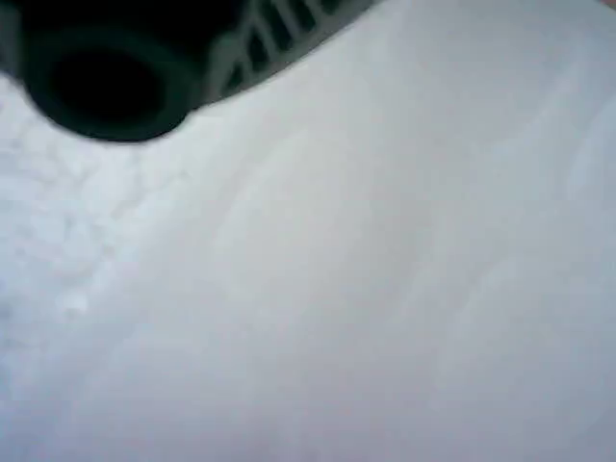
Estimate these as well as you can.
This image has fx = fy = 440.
Operator: What depth does the camera see pixel [43, 286] at in centimetres? Number only.
Robot: 26.4
Operator: If I'm looking through this camera, how far away is pixel [502, 280] in centimetres? Number only.
Robot: 27.6
Operator: Is pixel [611, 323] more distant from the camera than 17 cm?
Robot: yes
